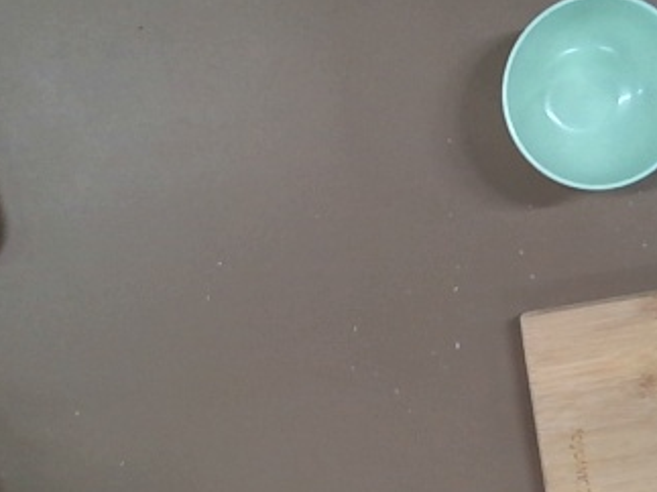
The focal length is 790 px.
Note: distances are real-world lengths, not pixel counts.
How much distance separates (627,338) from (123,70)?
1.301 ft

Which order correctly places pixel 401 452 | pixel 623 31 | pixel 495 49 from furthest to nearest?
pixel 401 452 → pixel 495 49 → pixel 623 31

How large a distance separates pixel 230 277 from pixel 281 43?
166 millimetres

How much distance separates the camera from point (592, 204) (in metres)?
0.534

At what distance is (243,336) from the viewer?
22.68 inches

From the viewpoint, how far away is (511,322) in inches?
21.64

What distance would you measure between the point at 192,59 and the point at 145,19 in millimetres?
41

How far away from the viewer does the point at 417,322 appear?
0.558 metres

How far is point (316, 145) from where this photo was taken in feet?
1.821

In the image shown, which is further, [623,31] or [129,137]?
[129,137]

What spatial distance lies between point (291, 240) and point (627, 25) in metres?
0.265

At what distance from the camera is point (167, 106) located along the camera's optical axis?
566mm

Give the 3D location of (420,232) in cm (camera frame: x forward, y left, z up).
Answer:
(55.2, -6.5, 0.9)

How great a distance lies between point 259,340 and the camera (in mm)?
575

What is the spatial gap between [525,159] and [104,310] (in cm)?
31.9

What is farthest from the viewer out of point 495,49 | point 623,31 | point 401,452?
point 401,452

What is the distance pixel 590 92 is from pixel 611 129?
0.028 meters

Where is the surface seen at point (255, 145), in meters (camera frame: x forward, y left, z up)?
(0.561, 0.049, 0.069)

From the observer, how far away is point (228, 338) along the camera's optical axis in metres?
0.578

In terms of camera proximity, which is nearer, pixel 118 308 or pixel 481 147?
pixel 481 147

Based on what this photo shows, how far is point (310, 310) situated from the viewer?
0.568 meters

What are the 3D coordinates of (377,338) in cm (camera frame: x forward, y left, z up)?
(56.4, -3.6, -6.7)

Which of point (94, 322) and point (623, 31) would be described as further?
point (94, 322)
